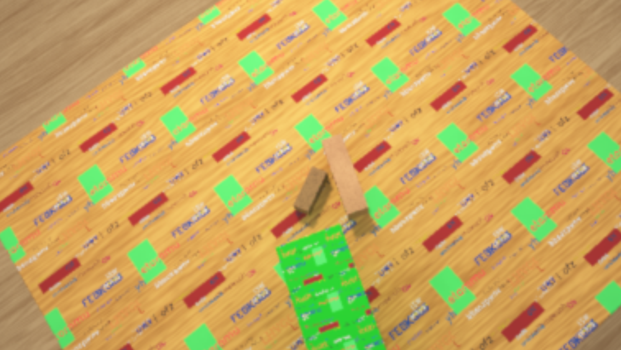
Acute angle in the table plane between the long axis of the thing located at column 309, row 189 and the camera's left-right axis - 65°
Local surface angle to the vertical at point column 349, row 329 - 90°
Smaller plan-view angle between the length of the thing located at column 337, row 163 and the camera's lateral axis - 73°
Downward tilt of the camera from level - 69°
